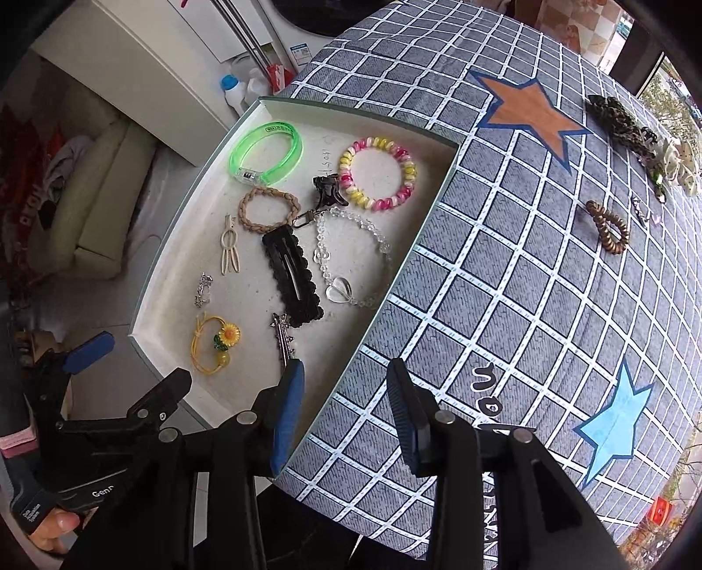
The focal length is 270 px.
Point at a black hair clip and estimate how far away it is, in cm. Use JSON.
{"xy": [293, 278], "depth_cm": 20.8}
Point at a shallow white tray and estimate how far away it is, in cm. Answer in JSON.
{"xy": [247, 297], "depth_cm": 22.1}
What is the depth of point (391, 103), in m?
0.219
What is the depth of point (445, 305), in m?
0.190
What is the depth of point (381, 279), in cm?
19.8
